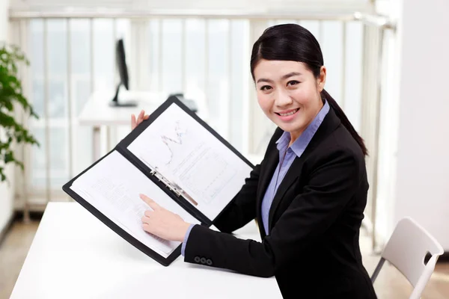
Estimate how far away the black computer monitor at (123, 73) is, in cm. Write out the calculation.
Endpoints: (122, 38), (122, 107)
Physical span ≈ 29.8 cm
Span in the image = 107 - 38 = 69 px
Focal length ≈ 1000 px
Depth = focal length * physical span / span in the image = 1000 * 29.8 / 69 = 431.9 cm
